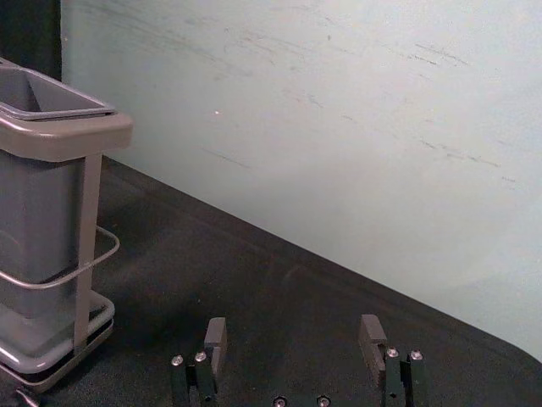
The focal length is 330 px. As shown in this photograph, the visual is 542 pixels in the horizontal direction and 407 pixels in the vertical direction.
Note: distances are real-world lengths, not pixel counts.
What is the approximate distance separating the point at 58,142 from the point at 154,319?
0.596 feet

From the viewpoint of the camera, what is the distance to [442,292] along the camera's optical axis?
0.710m

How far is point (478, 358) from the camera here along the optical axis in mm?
350

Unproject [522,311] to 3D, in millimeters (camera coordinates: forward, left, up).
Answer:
(673, -513, -219)

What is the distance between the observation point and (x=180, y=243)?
35.8 cm

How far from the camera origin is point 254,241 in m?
0.398

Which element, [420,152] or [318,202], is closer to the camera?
[420,152]

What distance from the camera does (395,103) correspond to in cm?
60.7

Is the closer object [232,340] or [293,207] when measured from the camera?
[232,340]

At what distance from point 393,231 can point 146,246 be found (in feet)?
1.719

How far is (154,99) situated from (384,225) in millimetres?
589

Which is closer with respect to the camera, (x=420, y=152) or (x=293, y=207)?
(x=420, y=152)

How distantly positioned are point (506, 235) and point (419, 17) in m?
0.429

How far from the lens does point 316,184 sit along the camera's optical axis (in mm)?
711

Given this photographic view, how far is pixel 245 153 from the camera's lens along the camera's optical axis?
74.1 cm

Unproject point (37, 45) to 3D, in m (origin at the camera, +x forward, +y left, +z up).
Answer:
(0.749, 0.527, 0.360)

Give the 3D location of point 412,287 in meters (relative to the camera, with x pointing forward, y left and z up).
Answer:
(0.727, -0.310, -0.181)

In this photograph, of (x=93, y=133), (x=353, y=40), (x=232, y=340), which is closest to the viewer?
(x=93, y=133)

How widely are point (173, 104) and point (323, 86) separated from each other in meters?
0.346

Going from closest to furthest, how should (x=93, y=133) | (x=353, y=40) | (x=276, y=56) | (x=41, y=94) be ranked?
1. (x=93, y=133)
2. (x=41, y=94)
3. (x=353, y=40)
4. (x=276, y=56)

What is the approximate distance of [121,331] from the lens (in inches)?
10.00

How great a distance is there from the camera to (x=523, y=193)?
596mm

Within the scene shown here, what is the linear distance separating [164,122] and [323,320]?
2.056ft
